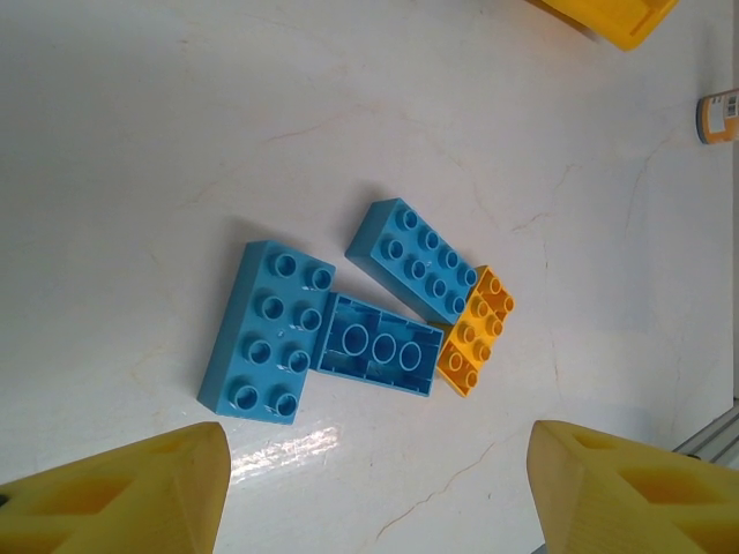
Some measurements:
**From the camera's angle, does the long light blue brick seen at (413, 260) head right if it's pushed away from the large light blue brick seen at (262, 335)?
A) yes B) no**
A)

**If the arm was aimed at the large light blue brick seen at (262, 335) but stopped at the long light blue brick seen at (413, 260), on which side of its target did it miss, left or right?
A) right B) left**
A)

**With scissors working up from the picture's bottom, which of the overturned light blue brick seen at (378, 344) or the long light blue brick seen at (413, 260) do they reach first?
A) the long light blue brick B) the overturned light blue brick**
B)

